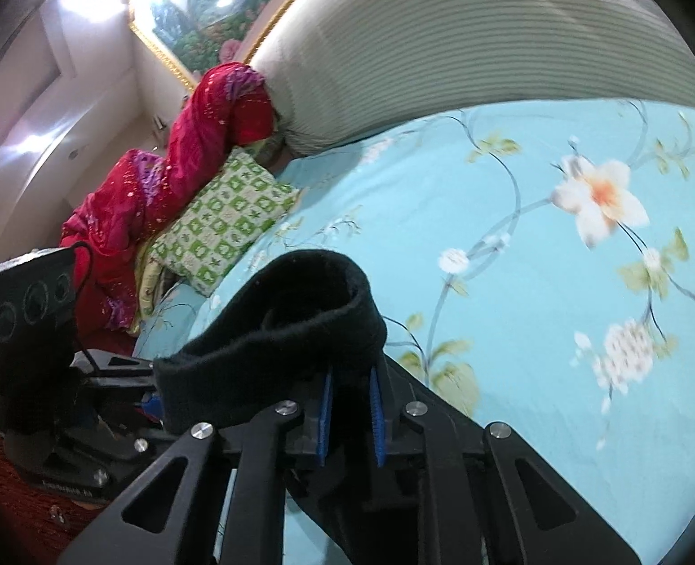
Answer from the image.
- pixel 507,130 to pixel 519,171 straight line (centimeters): 7.0
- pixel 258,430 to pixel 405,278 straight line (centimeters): 22.5
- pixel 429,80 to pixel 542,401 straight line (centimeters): 42.4
